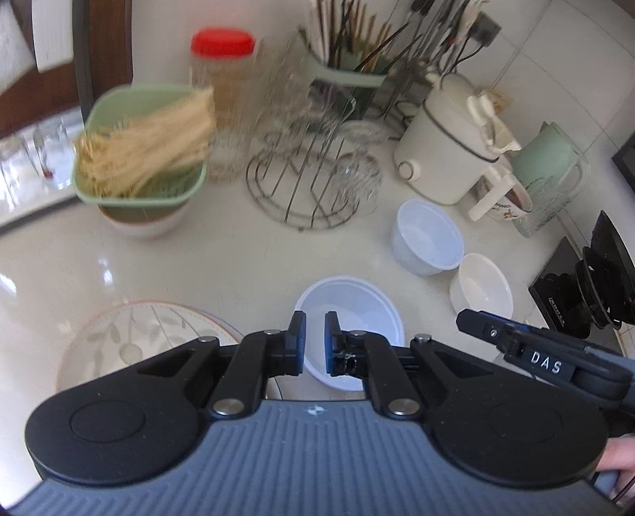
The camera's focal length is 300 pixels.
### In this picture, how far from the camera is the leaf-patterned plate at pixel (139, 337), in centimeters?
22.3

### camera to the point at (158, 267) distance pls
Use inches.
11.7

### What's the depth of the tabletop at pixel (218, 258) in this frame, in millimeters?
328

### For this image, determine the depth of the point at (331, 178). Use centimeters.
45.7

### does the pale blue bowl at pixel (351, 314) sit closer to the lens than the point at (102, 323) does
No

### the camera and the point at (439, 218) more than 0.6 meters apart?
No

